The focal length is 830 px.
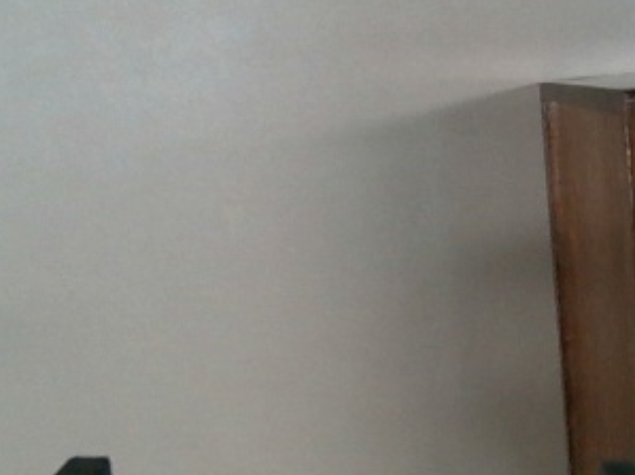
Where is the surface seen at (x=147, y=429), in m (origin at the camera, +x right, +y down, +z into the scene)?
(-0.120, 0.137, 0.613)

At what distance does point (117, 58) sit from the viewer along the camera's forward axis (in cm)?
56.3

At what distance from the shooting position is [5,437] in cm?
62.5

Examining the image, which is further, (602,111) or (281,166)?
(281,166)

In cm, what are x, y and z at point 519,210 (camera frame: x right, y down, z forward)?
(13.9, -1.8, 55.5)

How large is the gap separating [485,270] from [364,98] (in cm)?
14.5

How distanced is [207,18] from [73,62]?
96 millimetres

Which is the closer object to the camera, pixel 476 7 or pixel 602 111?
pixel 602 111

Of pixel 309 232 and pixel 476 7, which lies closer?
pixel 476 7

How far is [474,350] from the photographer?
577 millimetres

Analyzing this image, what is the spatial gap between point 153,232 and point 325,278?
0.123m

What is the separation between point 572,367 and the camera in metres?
0.528

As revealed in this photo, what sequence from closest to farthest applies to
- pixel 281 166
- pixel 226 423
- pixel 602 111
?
pixel 602 111
pixel 281 166
pixel 226 423

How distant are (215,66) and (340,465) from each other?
29.5 centimetres

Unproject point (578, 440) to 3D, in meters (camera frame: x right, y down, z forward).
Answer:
(0.171, 0.133, 0.530)

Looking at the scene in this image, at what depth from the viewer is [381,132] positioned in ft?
1.819

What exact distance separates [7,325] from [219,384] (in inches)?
6.10

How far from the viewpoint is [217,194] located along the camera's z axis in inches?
22.61

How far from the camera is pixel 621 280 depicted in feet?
1.211

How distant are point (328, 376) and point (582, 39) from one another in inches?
11.51

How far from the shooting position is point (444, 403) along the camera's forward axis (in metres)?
0.587

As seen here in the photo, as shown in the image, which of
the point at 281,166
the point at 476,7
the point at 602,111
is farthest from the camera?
the point at 281,166

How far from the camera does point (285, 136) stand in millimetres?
562
